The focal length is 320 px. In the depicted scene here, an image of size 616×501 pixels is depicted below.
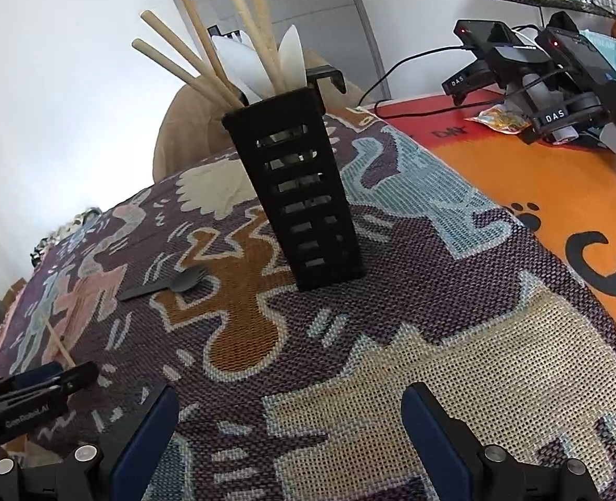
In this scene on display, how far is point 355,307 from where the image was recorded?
0.178m

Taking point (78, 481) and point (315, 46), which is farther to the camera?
point (315, 46)

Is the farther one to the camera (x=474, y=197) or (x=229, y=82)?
(x=474, y=197)

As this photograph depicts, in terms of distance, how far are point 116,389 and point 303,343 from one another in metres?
0.141

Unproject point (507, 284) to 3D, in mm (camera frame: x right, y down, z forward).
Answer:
(111, 15, 153)

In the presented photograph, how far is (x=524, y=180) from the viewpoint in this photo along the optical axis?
235 millimetres

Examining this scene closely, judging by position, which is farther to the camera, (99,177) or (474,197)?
(99,177)

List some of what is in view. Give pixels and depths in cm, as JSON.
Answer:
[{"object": "black holder", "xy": [297, 193], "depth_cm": 16.1}]

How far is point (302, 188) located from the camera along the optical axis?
159 millimetres

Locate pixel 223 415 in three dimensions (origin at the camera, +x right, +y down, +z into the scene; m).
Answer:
(-0.043, 0.083, 0.144)

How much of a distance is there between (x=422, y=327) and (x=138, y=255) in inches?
11.96

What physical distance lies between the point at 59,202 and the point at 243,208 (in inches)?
78.04

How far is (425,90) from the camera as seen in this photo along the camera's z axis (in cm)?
115.9

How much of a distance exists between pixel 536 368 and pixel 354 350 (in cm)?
9.3

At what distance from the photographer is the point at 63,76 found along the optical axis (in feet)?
3.858

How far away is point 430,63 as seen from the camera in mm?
1010

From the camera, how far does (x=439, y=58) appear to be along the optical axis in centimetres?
92.5

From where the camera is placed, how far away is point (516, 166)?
0.255m
